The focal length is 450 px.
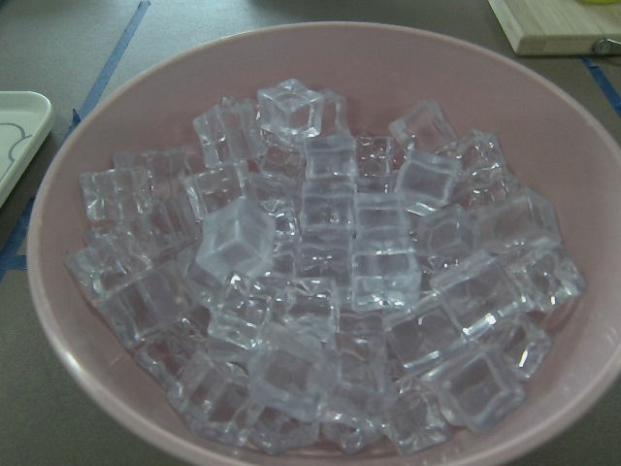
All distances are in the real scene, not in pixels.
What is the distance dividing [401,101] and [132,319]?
164 millimetres

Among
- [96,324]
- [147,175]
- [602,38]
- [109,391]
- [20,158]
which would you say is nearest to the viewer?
[109,391]

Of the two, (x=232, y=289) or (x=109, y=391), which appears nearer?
(x=109, y=391)

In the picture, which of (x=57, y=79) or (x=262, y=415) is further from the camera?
(x=57, y=79)

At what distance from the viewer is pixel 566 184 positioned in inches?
7.16

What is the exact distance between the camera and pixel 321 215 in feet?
0.63

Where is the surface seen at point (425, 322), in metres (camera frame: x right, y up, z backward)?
(0.041, -0.031, -0.163)

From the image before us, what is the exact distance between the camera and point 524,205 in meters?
0.18

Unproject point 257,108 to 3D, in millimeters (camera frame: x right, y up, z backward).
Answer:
(-26, 62, -219)

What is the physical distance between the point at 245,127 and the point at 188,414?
125 millimetres

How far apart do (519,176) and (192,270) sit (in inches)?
5.82

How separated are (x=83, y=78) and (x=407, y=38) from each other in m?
0.28

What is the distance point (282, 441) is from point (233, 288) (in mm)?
55

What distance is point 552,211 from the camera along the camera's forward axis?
7.19 inches

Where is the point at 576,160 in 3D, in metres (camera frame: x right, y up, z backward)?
(0.105, 0.030, -0.177)

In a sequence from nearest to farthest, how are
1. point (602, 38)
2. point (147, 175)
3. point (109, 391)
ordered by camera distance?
1. point (109, 391)
2. point (147, 175)
3. point (602, 38)

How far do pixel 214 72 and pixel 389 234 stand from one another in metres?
0.11

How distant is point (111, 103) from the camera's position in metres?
0.19

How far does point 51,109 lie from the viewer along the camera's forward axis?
0.33 metres

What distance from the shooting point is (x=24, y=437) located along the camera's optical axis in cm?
19.7

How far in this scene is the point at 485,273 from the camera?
162mm

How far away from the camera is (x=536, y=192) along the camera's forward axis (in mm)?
195

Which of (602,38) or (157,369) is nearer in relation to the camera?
(157,369)
